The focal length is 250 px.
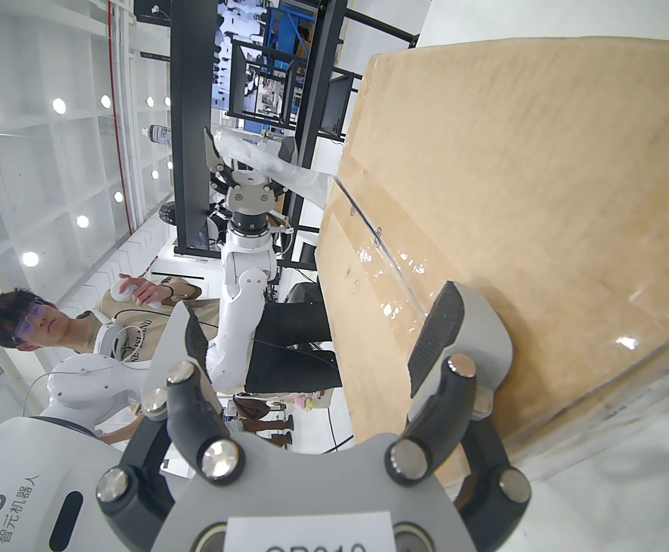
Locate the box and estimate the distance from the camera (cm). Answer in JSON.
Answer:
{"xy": [496, 183], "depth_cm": 9.8}

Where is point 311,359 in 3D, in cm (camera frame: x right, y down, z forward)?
(-5.9, 28.8, 85.4)

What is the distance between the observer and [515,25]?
10.05 inches

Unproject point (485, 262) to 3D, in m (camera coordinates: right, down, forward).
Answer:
(0.064, -0.005, 0.100)

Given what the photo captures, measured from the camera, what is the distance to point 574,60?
0.225ft

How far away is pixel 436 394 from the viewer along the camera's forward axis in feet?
0.229

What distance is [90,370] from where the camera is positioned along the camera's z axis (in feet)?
1.447

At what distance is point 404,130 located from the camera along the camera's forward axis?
0.543 ft

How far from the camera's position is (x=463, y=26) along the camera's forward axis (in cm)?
33.8

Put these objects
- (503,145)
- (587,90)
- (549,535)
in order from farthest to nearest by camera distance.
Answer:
(549,535)
(503,145)
(587,90)

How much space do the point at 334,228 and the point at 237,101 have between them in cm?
139.7

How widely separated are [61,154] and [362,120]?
547.3 cm

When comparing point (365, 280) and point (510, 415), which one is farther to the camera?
point (365, 280)

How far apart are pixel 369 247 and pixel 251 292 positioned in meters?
0.337

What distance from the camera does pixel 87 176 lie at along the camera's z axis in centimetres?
396.0

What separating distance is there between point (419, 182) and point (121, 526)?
17.7 centimetres

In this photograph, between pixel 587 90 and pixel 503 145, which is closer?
pixel 587 90

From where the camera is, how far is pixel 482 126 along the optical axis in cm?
10.5
